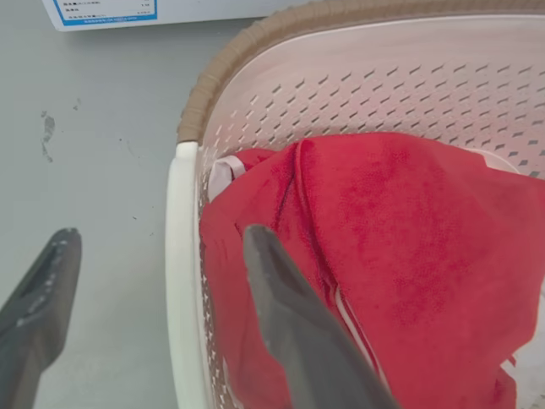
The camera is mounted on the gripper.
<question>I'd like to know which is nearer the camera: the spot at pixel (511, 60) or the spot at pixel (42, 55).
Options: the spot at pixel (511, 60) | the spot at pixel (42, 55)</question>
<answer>the spot at pixel (511, 60)</answer>
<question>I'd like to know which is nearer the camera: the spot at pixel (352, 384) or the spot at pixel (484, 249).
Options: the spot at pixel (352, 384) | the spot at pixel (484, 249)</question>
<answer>the spot at pixel (352, 384)</answer>
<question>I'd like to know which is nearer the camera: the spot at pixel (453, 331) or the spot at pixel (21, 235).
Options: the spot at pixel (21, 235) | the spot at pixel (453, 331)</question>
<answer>the spot at pixel (453, 331)</answer>
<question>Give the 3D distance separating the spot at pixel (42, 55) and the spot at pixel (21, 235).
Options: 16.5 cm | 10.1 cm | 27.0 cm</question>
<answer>16.5 cm</answer>
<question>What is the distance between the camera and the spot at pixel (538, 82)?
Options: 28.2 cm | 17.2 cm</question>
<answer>28.2 cm</answer>
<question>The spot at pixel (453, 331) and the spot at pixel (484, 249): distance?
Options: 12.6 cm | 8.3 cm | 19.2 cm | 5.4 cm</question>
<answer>5.4 cm</answer>
